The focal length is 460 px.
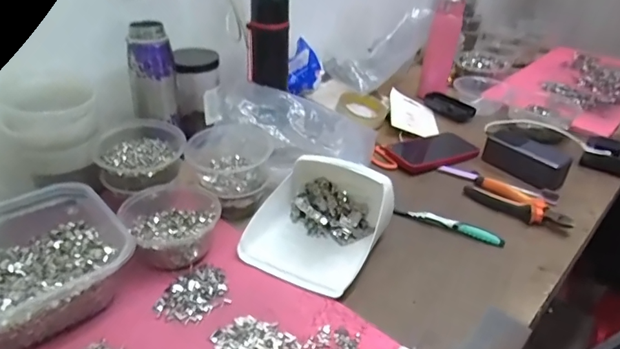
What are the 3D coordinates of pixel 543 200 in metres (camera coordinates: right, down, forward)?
(0.352, 0.039, 0.692)

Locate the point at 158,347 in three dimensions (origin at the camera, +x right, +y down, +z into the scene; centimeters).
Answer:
(-14.8, 16.8, 44.7)

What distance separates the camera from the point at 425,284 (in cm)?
54.7

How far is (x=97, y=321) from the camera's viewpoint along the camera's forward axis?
1.535 feet

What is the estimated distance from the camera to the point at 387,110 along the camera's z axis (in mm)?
914

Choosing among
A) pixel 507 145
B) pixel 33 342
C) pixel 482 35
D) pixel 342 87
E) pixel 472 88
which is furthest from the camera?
pixel 482 35

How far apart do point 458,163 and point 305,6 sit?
1.117 meters

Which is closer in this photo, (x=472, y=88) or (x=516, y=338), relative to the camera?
(x=516, y=338)

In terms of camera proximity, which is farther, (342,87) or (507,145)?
(342,87)

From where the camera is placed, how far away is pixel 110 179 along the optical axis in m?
0.591

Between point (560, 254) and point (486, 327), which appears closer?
point (486, 327)

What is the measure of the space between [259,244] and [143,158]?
0.193 metres

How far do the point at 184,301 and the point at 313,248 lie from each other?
6.74 inches

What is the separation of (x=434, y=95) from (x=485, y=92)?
175 millimetres

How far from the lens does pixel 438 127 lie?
0.898 metres

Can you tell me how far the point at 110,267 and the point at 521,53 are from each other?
1.146 m

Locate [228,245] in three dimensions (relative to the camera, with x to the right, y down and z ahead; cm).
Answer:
(-10.1, 8.9, 57.4)

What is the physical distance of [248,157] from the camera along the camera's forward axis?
2.234 feet

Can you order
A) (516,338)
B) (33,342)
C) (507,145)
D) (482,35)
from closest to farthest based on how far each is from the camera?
(33,342) → (516,338) → (507,145) → (482,35)

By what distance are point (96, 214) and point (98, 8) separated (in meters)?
0.336

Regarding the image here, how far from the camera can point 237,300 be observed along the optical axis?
50.1 cm

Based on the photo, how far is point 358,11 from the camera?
1.540 m

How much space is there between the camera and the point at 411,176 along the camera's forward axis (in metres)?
0.752
